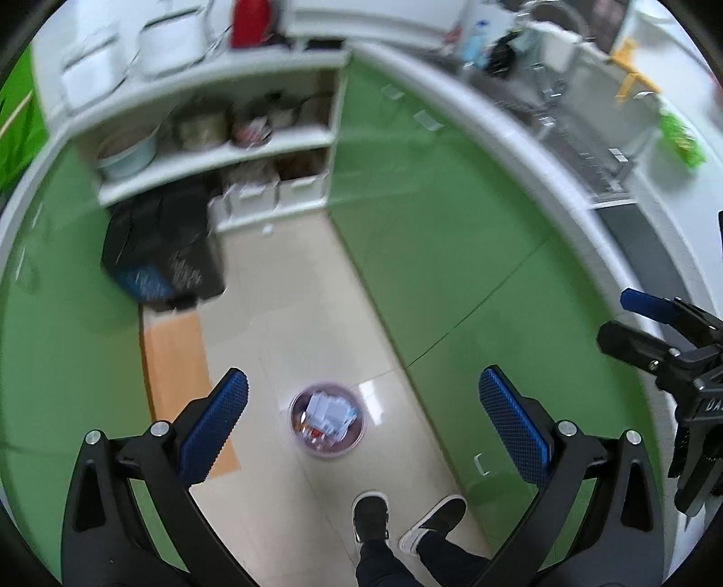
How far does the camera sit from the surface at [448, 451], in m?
0.804 meters
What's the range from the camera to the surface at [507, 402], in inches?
3.2 inches
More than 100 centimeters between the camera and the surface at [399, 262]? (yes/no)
no
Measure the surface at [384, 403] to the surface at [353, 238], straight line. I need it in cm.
63.0 centimeters
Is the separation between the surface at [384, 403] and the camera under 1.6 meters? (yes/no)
yes
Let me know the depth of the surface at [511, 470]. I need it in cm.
51.1 centimeters
